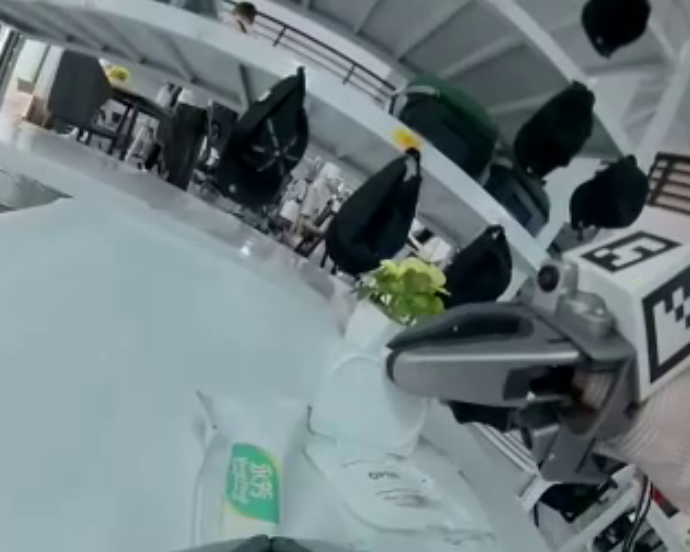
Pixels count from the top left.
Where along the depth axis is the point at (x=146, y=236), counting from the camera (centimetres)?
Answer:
Approximately 41.5 centimetres
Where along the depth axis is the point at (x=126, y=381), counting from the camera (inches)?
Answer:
Approximately 6.1 inches
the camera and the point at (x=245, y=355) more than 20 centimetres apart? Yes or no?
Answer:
Yes
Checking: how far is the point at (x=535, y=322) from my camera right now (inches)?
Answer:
Approximately 7.9 inches
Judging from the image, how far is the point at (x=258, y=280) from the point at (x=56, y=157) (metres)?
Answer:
Approximately 0.619 metres
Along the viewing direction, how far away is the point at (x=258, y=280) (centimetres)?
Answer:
Approximately 50.8 centimetres
